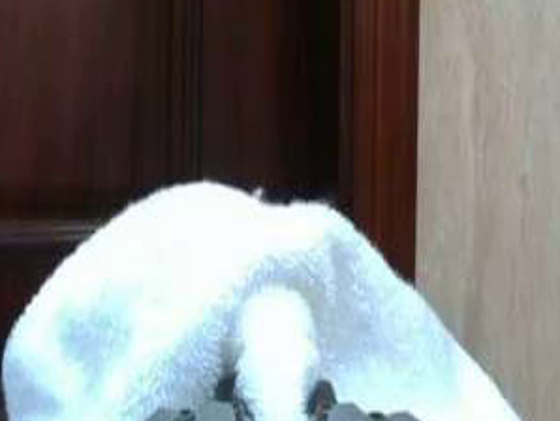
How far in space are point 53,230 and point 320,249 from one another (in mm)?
466

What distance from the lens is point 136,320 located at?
22.4 centimetres

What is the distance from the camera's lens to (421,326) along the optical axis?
0.243 meters

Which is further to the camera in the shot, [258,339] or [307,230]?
[307,230]

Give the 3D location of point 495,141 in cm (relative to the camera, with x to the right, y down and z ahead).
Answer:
(23.1, -5.6, 67.7)

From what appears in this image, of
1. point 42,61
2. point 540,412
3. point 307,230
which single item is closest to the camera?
point 307,230

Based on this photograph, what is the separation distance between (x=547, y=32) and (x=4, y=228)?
0.601m

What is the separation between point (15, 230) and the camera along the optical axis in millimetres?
602

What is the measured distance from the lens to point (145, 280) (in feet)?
0.753

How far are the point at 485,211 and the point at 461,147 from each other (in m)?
0.060

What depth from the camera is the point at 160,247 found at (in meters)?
0.234

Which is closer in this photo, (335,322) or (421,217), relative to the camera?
(335,322)

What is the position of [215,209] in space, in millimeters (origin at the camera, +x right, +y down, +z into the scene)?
(-25, -1, 238)

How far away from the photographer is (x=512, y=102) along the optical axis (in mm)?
683

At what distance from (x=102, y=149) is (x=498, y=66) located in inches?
16.83

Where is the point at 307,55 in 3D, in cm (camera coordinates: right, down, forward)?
(2.9, -12.8, 67.3)

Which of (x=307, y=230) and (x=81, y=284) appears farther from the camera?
(x=81, y=284)

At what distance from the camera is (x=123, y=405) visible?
20.1 centimetres

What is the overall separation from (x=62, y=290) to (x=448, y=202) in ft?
1.614

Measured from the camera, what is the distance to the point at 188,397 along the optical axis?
0.660 feet

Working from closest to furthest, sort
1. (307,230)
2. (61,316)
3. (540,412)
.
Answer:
(307,230) < (61,316) < (540,412)

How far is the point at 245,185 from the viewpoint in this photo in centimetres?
68.0

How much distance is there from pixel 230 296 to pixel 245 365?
18 mm
